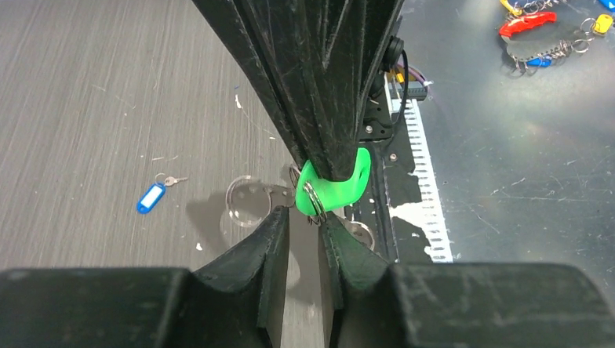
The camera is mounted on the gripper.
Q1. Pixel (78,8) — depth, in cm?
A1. 65 centimetres.

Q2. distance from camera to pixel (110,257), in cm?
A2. 44 centimetres.

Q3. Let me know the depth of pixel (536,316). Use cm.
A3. 3 centimetres.

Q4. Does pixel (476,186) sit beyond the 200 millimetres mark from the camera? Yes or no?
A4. Yes.

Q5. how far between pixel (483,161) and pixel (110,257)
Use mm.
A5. 520 millimetres.

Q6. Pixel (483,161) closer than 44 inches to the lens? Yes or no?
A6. Yes.

